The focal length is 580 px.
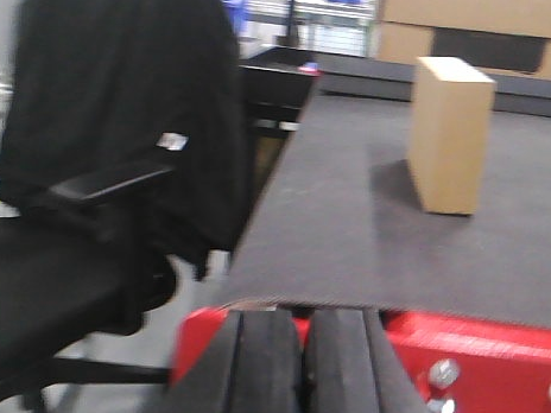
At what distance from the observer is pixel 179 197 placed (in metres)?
1.16

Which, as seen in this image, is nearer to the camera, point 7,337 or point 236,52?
point 7,337

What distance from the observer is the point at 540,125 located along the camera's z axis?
114.2 centimetres

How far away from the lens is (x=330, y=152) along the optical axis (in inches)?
33.96

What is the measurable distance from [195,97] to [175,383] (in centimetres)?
110.9

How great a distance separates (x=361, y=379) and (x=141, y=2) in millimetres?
1166

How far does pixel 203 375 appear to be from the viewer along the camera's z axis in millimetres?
87

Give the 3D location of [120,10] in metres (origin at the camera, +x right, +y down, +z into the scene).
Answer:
(-0.310, -0.395, 1.162)

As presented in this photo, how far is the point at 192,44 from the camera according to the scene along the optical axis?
1.15m

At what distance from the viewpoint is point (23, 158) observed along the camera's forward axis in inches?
51.49

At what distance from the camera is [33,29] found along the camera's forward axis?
125.7 centimetres

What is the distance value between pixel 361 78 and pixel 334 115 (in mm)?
221

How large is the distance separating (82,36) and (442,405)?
43.54 inches

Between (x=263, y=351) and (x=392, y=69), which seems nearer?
(x=263, y=351)

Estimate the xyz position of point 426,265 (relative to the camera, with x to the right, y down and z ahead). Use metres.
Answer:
(0.137, 0.053, 0.524)

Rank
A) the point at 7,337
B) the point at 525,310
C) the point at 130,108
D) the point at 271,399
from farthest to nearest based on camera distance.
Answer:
the point at 130,108 > the point at 7,337 > the point at 525,310 > the point at 271,399

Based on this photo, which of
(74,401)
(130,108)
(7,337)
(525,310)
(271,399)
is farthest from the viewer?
(74,401)

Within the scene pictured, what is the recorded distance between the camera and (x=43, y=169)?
1278 mm

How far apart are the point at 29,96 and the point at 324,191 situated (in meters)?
0.86

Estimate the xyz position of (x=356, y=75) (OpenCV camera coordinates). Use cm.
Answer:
(18.0, -29.0, 126.8)

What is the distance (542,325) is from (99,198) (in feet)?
2.24

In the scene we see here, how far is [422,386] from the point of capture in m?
0.35

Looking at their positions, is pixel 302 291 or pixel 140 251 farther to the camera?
pixel 140 251
